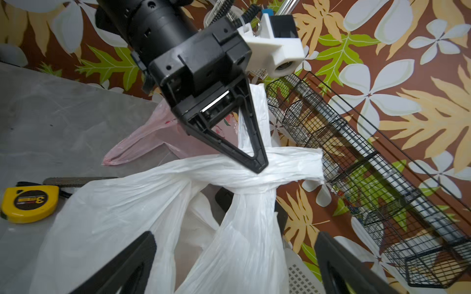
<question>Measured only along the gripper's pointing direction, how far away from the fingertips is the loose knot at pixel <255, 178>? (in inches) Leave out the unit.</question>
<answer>2.4</answer>
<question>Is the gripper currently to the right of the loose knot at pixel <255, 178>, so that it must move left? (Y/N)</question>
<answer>N.</answer>
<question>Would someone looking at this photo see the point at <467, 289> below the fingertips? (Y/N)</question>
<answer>Y.</answer>
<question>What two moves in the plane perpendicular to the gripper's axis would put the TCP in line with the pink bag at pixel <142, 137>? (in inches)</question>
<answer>left by 10.0, down by 3.6</answer>
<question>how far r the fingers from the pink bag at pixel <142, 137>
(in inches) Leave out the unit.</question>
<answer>17.4</answer>
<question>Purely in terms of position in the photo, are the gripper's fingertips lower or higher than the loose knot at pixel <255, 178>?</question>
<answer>Lower.</answer>
